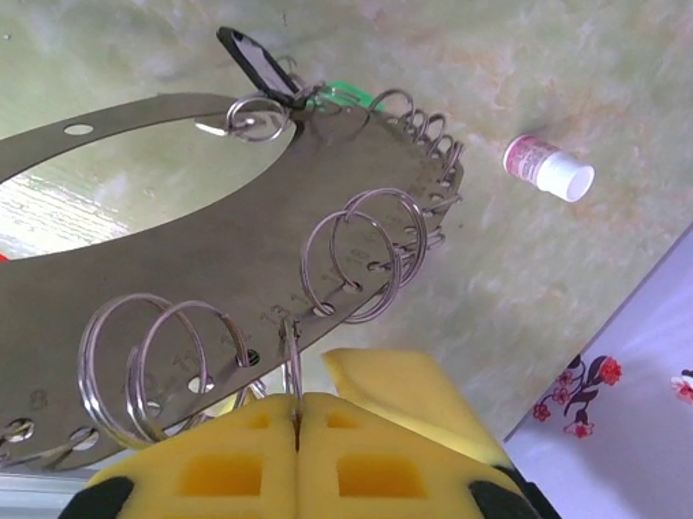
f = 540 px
> Which side of the small white cap at x=566, y=178 would you tap to send it toward the middle of the picture, right or left?
right
> After rotating the image a quarter turn to the right, would the small white cap at x=566, y=178 sit above or below the black tag at x=256, y=58?
below
